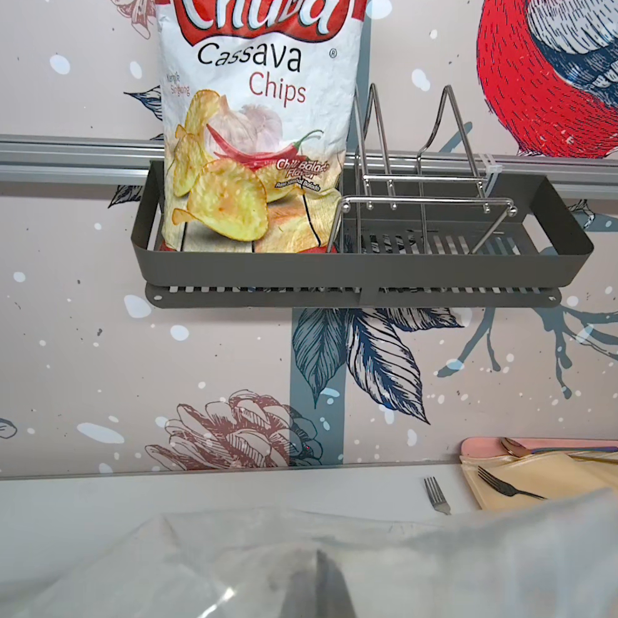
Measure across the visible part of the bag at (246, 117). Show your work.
Physical span ≈ 15.1 cm
Edge pixels: (162, 117), (349, 117)
Apparent span = 349 - 162 = 187 px
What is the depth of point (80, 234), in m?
0.492
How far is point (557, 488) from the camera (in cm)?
62.7
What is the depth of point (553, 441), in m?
0.704
